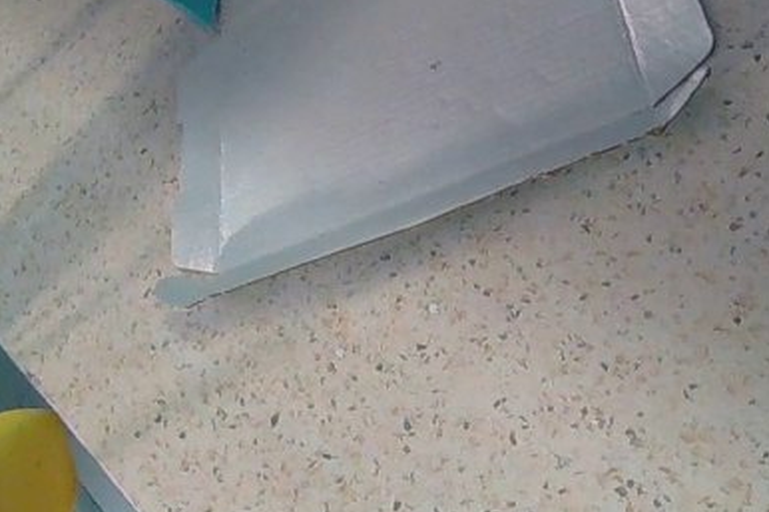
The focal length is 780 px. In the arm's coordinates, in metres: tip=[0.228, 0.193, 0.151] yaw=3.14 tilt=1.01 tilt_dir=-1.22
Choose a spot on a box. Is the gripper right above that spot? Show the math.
Box: pixel (423, 72)
Spot straight below the gripper: (724, 497)
Offset right in the image ≈ -0.090 m
Offset up in the image ≈ 0.158 m
Image right, in the arm's axes = (cos(yaw), sin(yaw)) = (cos(3.14), sin(3.14)) = (-1.000, 0.002)
Image up, in the arm's axes = (-sin(yaw), cos(yaw)) = (-0.002, -1.000)
Move = offset right × image right + offset up × image up = -0.090 × (-1.000, 0.002) + 0.158 × (-0.002, -1.000) = (0.090, -0.158) m
New position = tip + move = (0.228, 0.193) + (0.090, -0.158) = (0.318, 0.035) m
Length of the move = √(0.090² + (-0.158)²) = 0.182 m
Lined up (within 0.02 m)? 0.182 ≥ 0.02, so no
